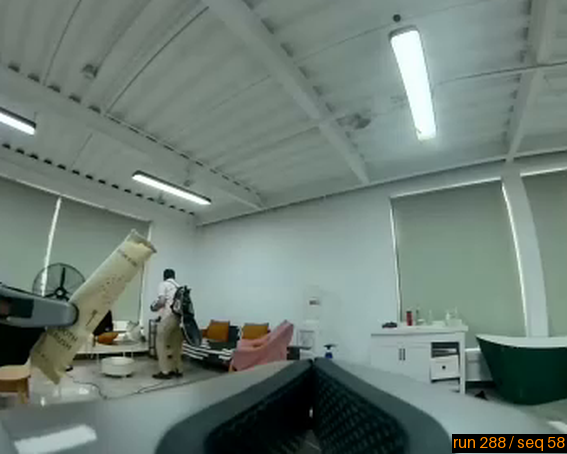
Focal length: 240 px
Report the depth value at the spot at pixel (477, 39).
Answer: ~5.2 feet.
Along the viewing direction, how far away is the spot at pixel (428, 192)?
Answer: ~12.2 feet.
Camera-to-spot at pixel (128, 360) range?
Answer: ~11.8 feet.
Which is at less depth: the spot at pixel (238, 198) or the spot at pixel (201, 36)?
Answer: The spot at pixel (201, 36).
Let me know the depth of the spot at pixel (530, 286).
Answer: ~7.8 feet.
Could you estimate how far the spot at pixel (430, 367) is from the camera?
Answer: ~8.0 feet.
